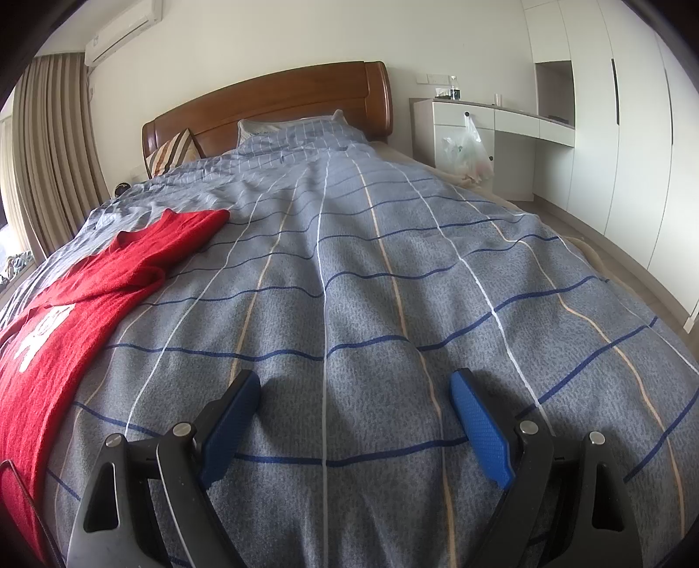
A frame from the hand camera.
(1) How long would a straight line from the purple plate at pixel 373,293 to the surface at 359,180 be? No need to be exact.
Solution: not found
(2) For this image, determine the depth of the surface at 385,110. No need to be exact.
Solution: about 1370 millimetres
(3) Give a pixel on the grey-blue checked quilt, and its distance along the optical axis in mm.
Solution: 393,262, 168 millimetres
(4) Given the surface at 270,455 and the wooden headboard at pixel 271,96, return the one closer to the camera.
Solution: the surface at 270,455
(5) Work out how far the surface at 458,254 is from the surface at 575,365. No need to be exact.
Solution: about 106 millimetres
